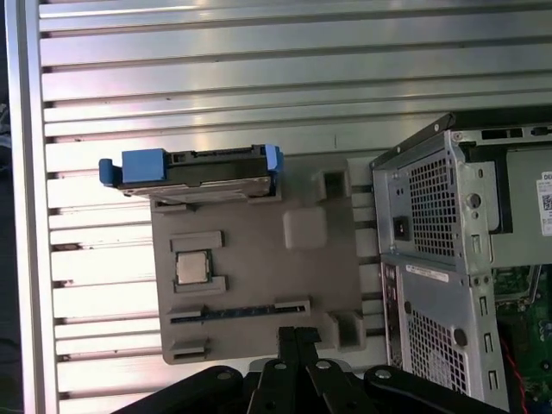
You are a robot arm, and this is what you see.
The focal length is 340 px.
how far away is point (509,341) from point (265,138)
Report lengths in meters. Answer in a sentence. Between point (265,138) and point (509,341), the distance is 0.342 m.
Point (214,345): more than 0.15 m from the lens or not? Yes
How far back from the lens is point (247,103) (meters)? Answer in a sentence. The range from the camera to point (247,103) is 0.383 m.
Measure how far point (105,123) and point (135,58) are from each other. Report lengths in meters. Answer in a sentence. Measured point to point, point (105,123) and point (135,58) are 0.082 m apart.
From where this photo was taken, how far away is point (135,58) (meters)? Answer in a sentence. Relative to the camera, point (135,58) sits at a depth of 0.382 m.
